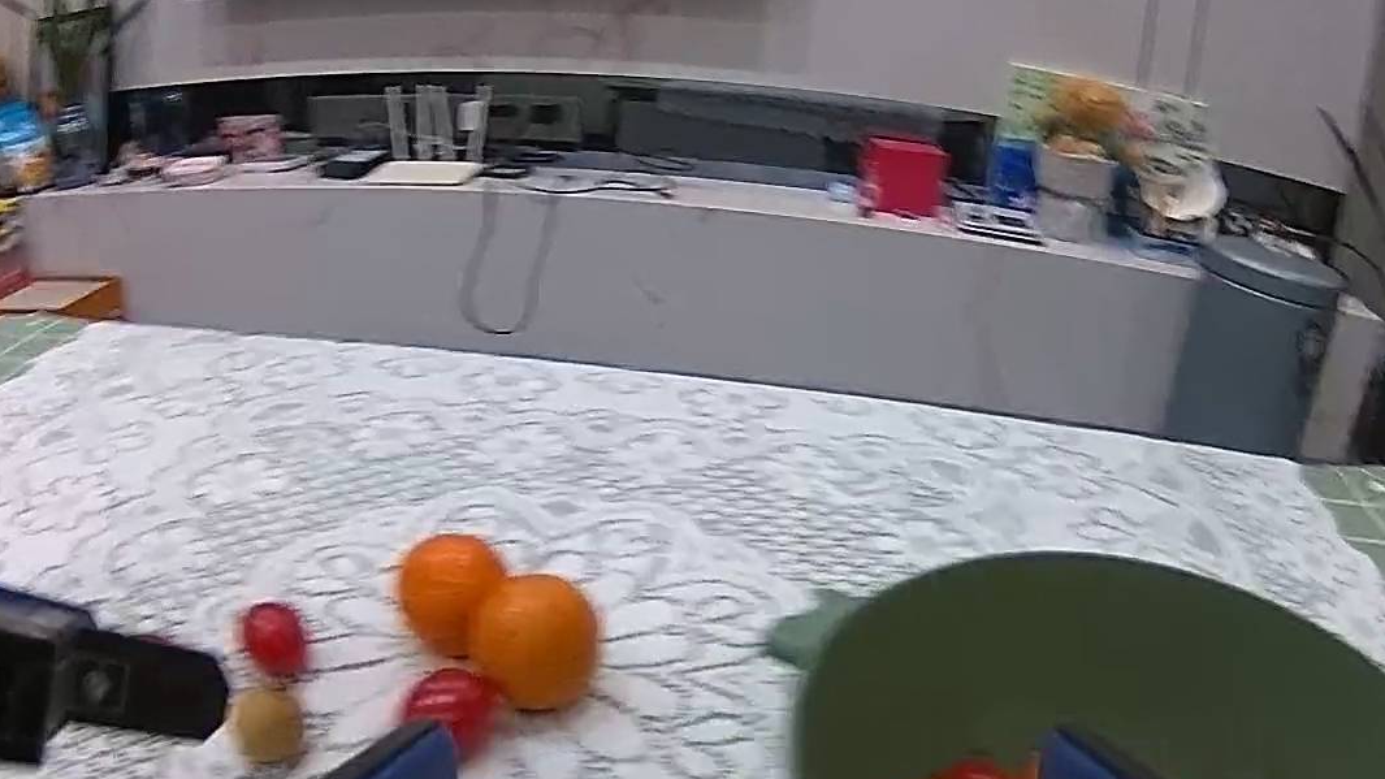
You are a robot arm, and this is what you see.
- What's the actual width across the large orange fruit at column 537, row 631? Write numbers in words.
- forty-four millimetres
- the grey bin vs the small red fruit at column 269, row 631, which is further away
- the grey bin
